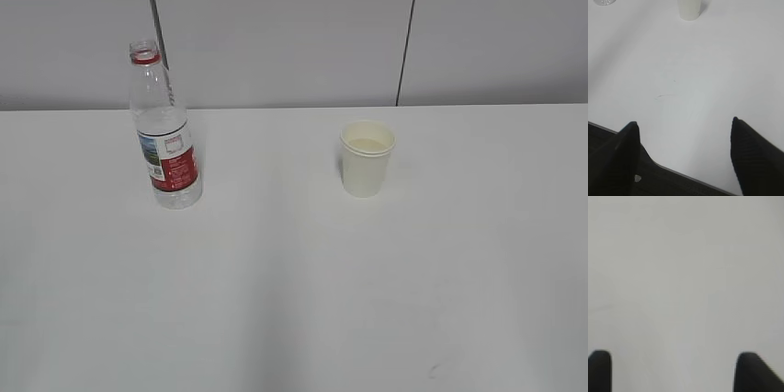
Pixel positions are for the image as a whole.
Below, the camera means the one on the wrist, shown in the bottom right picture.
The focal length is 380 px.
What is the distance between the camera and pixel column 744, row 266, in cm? Roughly 43.0cm.
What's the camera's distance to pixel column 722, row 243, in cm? I'd say 44.9cm.
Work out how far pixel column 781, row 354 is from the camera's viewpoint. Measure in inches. The camera is 14.5in from pixel column 781, row 354.
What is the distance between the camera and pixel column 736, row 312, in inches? I'd estimate 15.5in.
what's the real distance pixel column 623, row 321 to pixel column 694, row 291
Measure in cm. I get 8.2cm.
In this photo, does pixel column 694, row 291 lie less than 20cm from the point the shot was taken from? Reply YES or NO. NO
